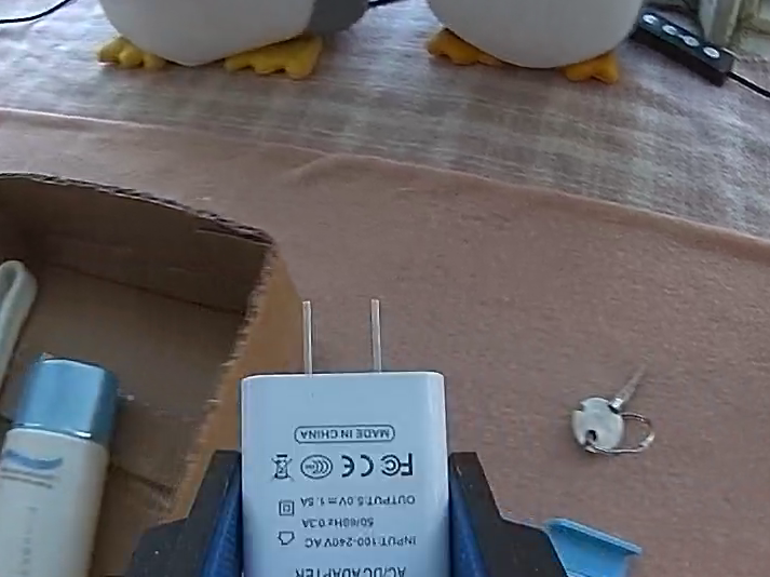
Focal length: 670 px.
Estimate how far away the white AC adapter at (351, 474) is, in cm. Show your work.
Actual span ≈ 3.3 cm
Edge pixels: (243, 477), (446, 473)
Span in pixels = sqrt((446 - 243)^2 + (477 - 473)^2) = 203 px
Depth = focal length * actual span / span in pixels = 670 * 3.3 / 203 = 10.9 cm
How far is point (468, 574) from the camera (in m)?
0.087
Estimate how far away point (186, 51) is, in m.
0.368
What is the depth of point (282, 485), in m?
0.104
